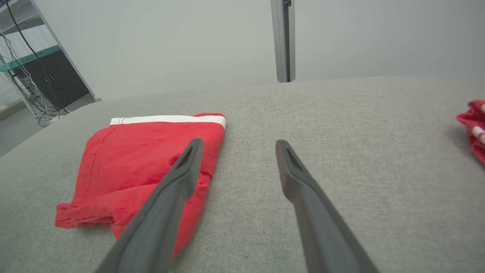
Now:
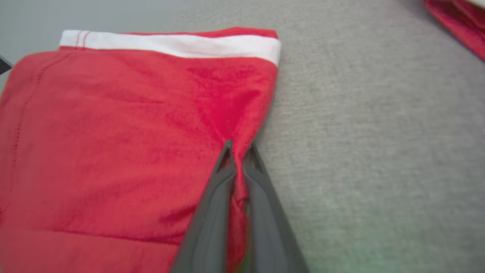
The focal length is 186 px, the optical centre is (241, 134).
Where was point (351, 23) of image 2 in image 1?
[410, 149]
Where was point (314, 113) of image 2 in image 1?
[388, 223]
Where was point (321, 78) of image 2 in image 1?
[391, 193]
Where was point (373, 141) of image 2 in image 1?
[433, 255]
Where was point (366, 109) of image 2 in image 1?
[427, 228]
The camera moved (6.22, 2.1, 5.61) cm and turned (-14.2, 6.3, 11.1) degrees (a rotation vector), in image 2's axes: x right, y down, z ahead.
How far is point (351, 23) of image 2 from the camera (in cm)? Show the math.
Match in image 1: (410, 149)
Lens distortion: too large to triangulate
Depth by eye ≈ 13.8 cm
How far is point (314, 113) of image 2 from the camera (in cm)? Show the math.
Match in image 1: (388, 223)
Lens distortion: too large to triangulate
Depth by eye ≈ 10.1 cm
